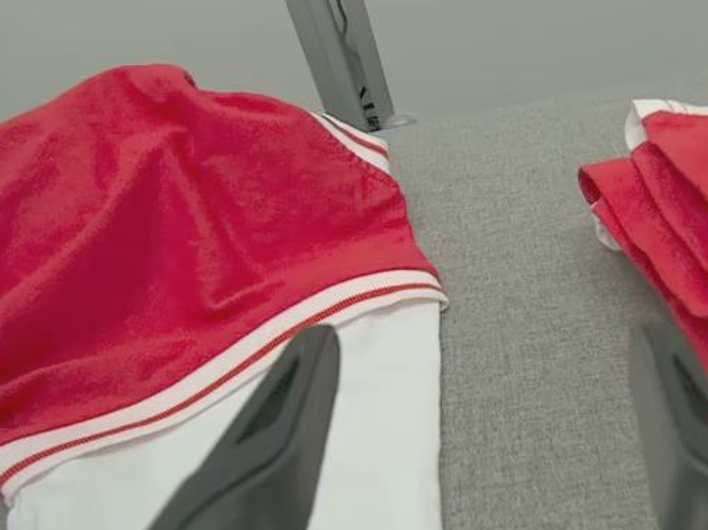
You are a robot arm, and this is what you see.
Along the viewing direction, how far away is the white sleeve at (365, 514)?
0.185 m
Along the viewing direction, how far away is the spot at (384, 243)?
0.280 m
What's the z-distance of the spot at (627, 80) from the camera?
0.654 m
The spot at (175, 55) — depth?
0.678 m
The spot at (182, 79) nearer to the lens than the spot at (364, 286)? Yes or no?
No
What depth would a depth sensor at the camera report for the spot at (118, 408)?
0.242 m
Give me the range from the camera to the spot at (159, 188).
0.272 m
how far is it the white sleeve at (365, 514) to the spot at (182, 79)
0.183 m
